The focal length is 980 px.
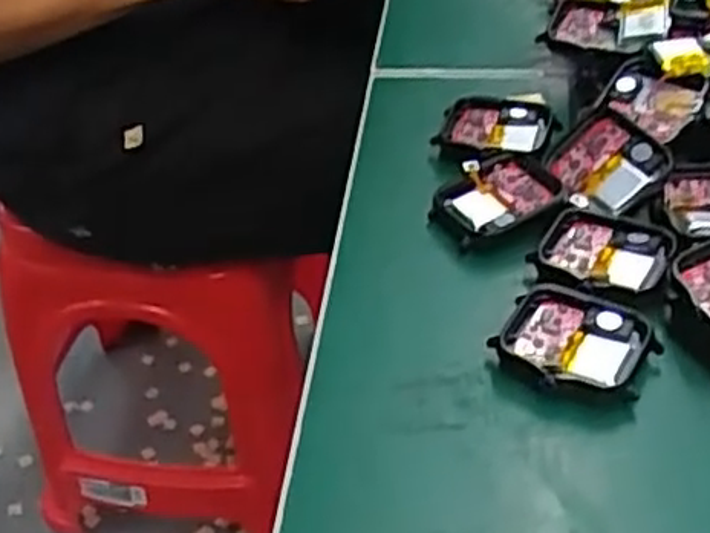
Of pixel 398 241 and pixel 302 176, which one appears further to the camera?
pixel 302 176

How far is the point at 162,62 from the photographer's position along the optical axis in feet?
2.381

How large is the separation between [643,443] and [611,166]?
117mm

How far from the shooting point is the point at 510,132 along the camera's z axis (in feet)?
1.334

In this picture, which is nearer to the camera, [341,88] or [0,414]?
[341,88]

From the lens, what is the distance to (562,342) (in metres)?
0.320

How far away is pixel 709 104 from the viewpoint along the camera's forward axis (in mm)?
391

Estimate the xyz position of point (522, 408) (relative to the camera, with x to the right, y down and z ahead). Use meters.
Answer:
(0.053, 0.045, 0.313)

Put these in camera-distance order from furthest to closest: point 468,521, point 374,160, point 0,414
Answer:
point 0,414, point 374,160, point 468,521

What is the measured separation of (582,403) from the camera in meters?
0.308

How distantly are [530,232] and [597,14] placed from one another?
0.421 ft

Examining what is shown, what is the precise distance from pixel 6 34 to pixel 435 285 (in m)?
0.378

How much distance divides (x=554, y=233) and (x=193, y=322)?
1.834 feet

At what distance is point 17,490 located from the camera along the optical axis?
3.834ft

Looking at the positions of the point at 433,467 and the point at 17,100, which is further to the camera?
the point at 17,100

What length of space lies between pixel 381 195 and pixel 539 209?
6.6cm

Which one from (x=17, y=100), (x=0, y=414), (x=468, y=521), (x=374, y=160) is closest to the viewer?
(x=468, y=521)

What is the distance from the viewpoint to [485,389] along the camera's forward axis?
0.321 meters

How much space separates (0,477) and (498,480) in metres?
1.033

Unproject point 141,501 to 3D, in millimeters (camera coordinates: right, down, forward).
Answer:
(-224, 247, 1022)

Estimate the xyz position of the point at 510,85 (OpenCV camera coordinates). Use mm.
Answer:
(71, -83, 452)

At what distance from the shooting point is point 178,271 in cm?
81.9

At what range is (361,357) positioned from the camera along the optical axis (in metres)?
0.334
